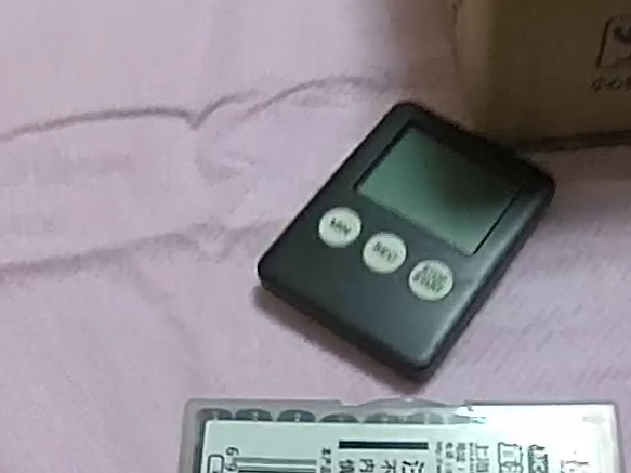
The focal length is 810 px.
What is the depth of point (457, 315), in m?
0.20
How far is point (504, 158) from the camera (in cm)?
21.9
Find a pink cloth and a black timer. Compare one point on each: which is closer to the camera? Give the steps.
Pink cloth: at (120, 33), depth: about 25.3 cm
Black timer: at (396, 252), depth: about 20.5 cm
Depths: 20.5 < 25.3
Answer: black timer
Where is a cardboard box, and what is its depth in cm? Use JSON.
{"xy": [582, 33], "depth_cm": 18.6}
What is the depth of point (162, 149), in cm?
23.0
